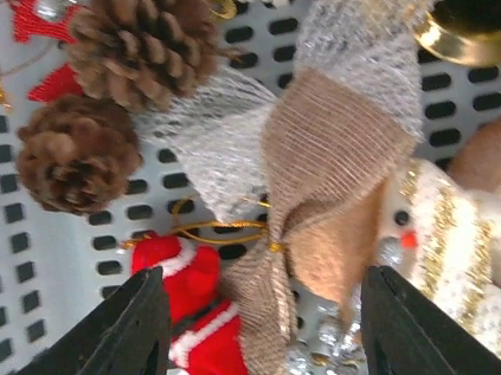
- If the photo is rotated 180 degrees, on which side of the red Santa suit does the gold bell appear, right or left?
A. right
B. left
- B.
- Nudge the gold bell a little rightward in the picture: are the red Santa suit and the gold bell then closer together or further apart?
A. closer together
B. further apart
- B.
